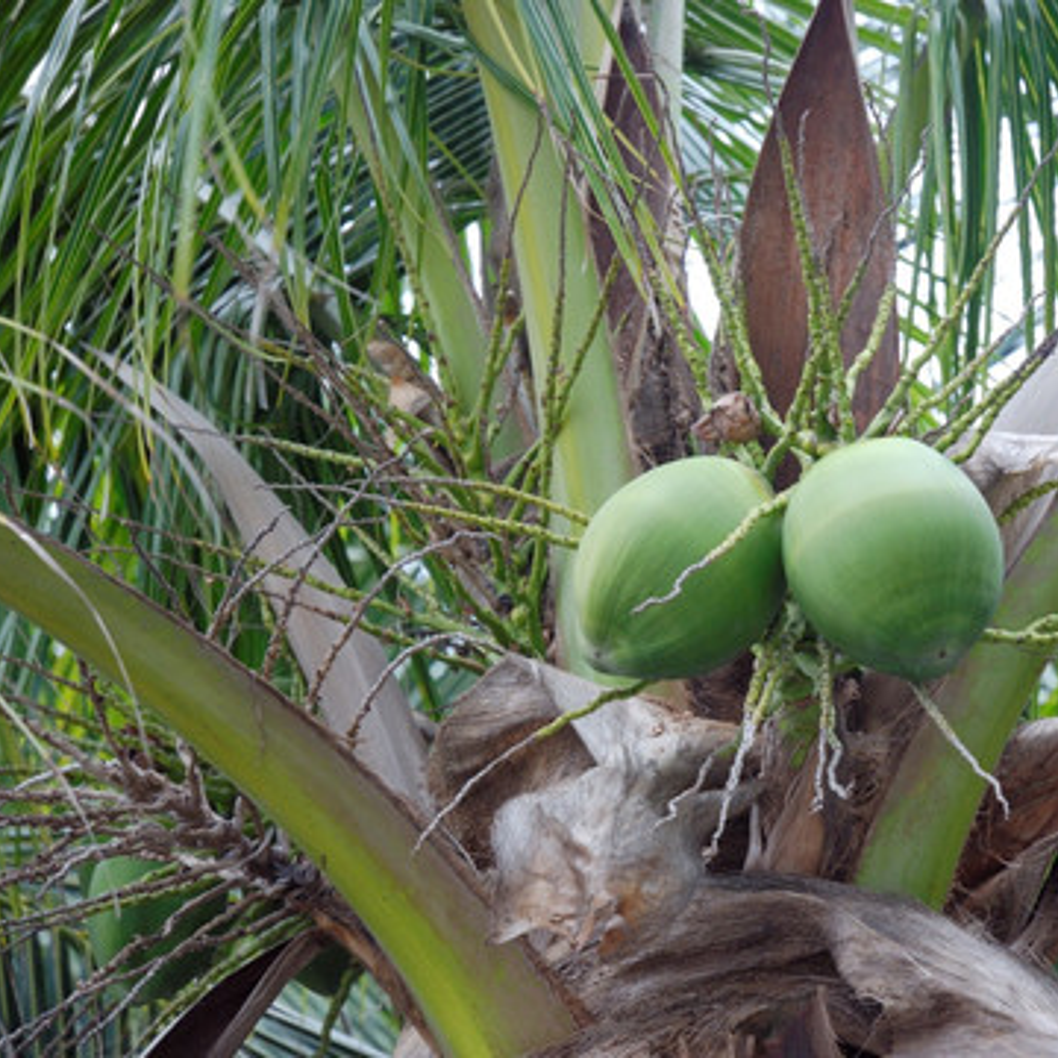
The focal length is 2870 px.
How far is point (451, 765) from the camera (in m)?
3.065
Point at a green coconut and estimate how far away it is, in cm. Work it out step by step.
Location: (894, 556)
Edges: (841, 451), (947, 671)
Size in pixels = sqrt((947 - 841)^2 + (671 - 451)^2) = 244 px
Actual size ≈ 21.9 cm
Depth = focal length * actual size / size in pixels = 2870 * 21.9 / 244 = 257.6 cm
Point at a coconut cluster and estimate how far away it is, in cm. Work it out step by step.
Location: (809, 545)
Edges: (574, 580), (1000, 548)
Size in pixels = sqrt((1000 - 574)^2 + (580 - 548)^2) = 427 px
Actual size ≈ 39.1 cm
Depth = focal length * actual size / size in pixels = 2870 * 39.1 / 427 = 262.8 cm
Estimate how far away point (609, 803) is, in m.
2.886
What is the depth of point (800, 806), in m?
2.989
